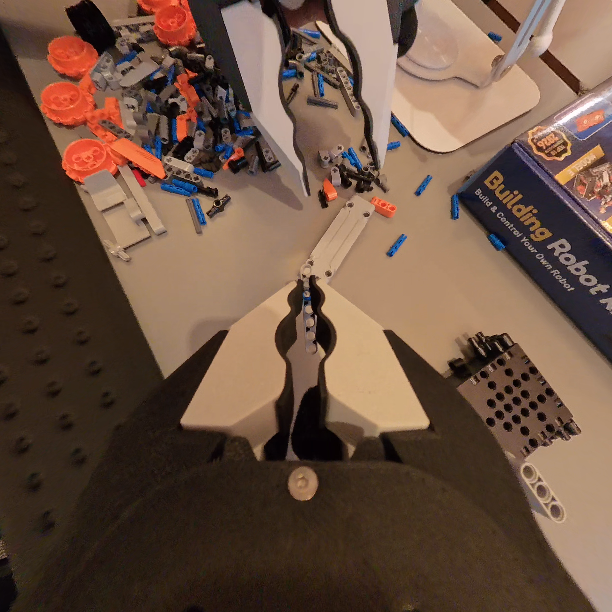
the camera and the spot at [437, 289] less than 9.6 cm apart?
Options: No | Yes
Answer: No
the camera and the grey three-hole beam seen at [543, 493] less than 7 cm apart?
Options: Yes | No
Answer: No
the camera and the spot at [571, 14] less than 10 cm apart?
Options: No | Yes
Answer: No
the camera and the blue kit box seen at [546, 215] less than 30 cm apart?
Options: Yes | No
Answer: Yes
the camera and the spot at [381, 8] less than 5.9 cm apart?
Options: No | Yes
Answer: No
